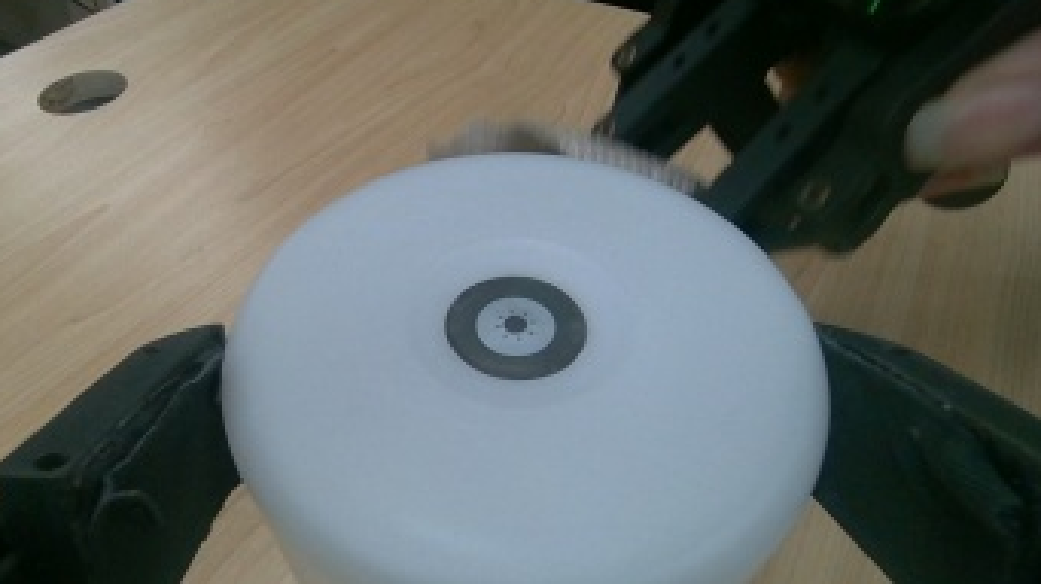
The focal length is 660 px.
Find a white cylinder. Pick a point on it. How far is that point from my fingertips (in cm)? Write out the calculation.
Where the fingertips would meet: at (501, 357), depth ≈ 11.2 cm
White cylinder: at (525, 396), depth ≈ 7.1 cm
Forward = object depth − fingertip depth = 7.1 − 11.2 = -4.1 cm
Right of the fingertips ≈ -0.1 cm
Down from the fingertips ≈ 0.2 cm
Total distance = √(forward² + right² + down²) = √((-4.1)² + (-0.1)² + 0.2²) = 4.1 cm
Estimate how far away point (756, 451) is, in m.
0.07
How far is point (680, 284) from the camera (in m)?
0.08
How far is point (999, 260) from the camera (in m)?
0.27
